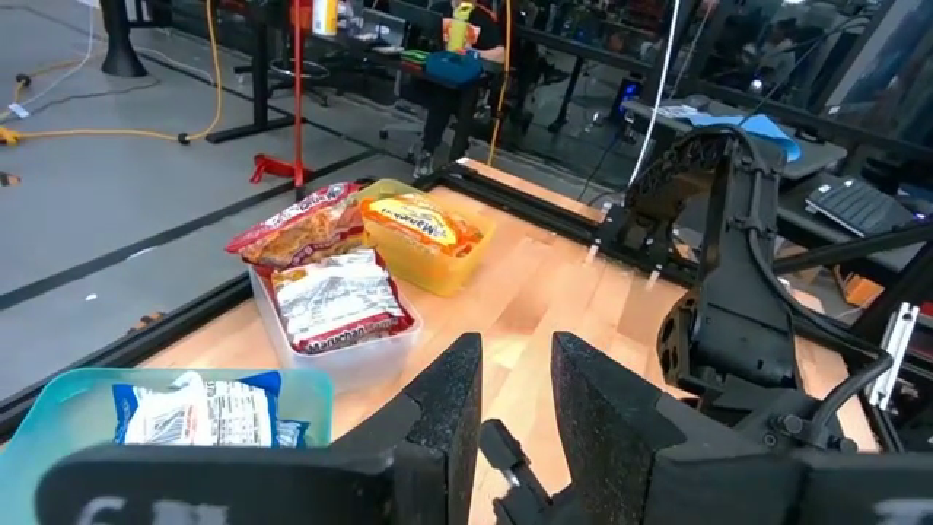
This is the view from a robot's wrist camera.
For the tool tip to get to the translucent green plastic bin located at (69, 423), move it 29.5 cm left, 16.1 cm down and 17.5 cm forward.
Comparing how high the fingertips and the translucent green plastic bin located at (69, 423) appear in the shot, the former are higher.
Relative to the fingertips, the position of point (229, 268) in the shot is higher.
